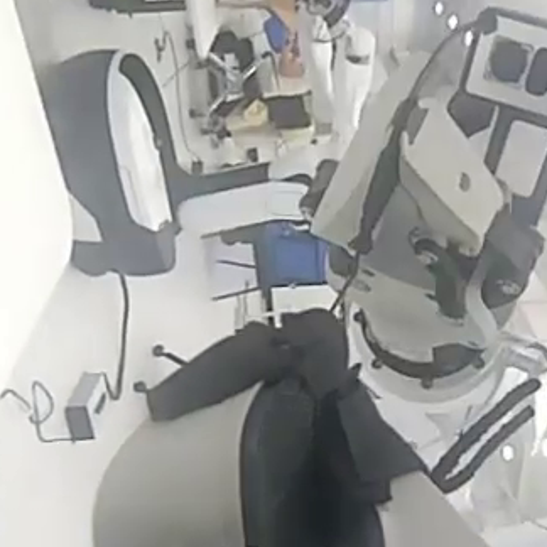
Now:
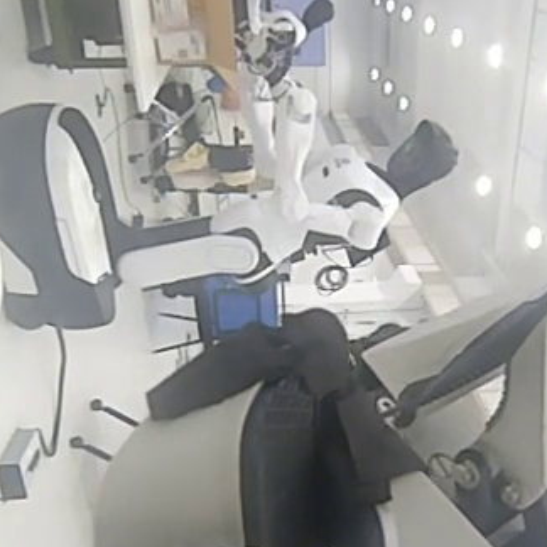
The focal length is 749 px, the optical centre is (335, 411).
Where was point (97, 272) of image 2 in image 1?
[157, 220]
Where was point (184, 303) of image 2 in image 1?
[243, 250]
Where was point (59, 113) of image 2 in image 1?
[120, 60]
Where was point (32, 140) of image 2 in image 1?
[95, 88]
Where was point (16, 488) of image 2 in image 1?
[83, 429]
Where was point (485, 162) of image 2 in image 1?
out of view
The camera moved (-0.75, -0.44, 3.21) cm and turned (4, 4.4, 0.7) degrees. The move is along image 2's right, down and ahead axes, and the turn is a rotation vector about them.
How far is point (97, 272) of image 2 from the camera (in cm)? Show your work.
Match in image 1: (157, 220)
Lens distortion: small
Corrected for the turn = (157, 220) rotated by (-4, -4.4, -0.7) degrees = (96, 274)
Shift in y = 274 - 272 = 2 px, too small to triangulate
Depth ~ 242.9 cm
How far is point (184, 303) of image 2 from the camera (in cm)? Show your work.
Match in image 1: (243, 250)
Lens distortion: small
Corrected for the turn = (243, 250) rotated by (-4, -4.4, -0.7) degrees = (184, 304)
Shift in y = 304 - 303 = 1 px, too small to triangulate
Depth ~ 452.5 cm
